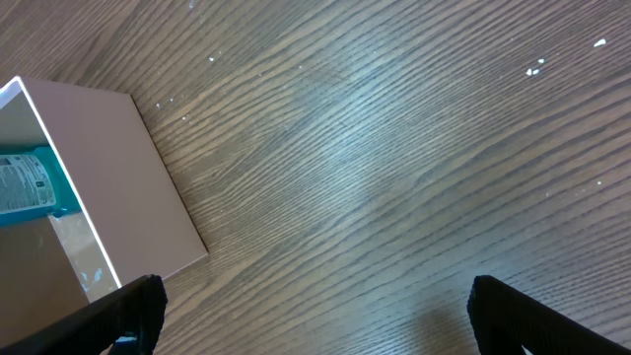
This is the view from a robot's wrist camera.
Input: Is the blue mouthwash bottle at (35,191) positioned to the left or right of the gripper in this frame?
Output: left
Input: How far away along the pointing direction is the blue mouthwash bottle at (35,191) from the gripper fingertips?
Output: 19.6 cm
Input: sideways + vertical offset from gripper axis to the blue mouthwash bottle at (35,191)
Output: left 26.6 cm, then down 6.8 cm
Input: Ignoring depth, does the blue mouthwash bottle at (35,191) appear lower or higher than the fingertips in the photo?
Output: higher
